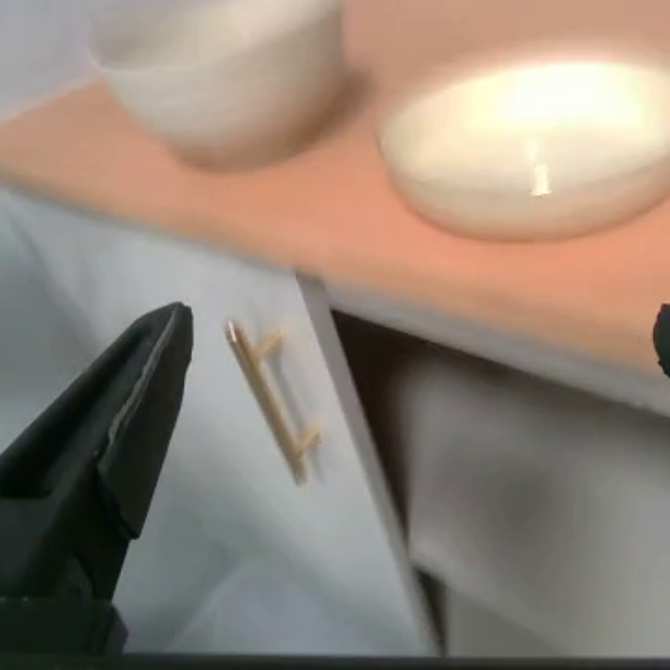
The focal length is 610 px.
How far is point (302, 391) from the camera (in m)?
0.422
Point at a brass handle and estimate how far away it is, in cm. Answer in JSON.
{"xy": [250, 352], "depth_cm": 39.4}
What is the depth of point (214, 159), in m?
0.350
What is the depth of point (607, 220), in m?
0.237
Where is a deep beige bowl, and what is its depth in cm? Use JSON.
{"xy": [222, 71], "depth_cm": 29.8}
